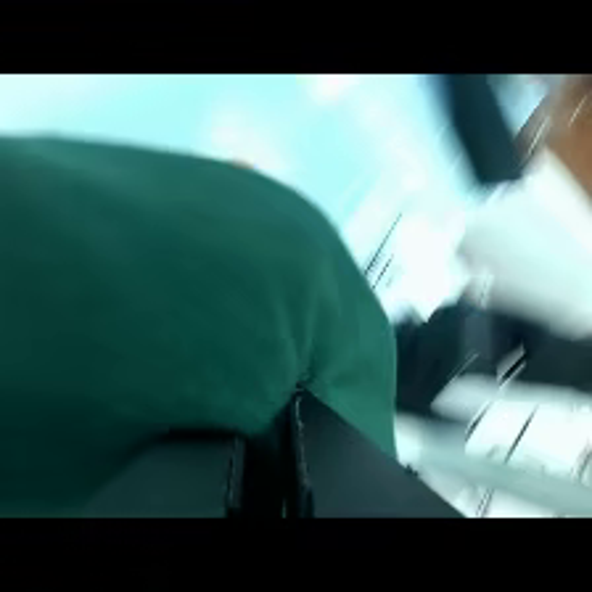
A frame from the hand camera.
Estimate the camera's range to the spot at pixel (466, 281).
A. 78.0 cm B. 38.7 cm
A.
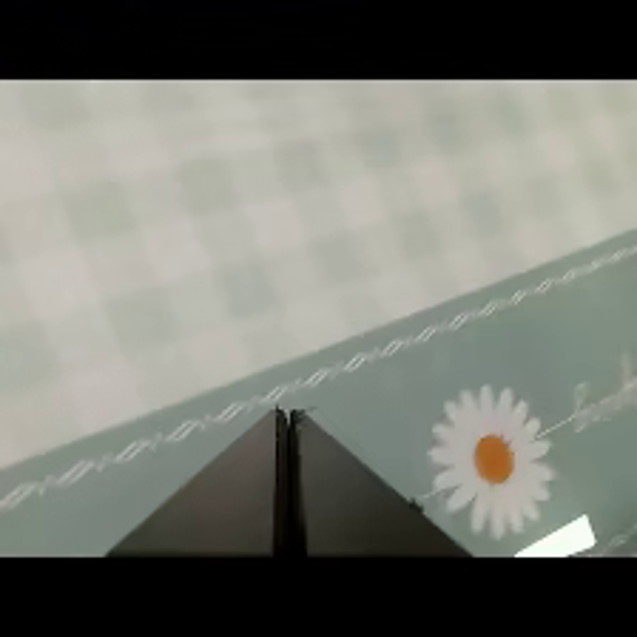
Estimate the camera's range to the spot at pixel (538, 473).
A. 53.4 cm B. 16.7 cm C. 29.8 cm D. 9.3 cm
A.
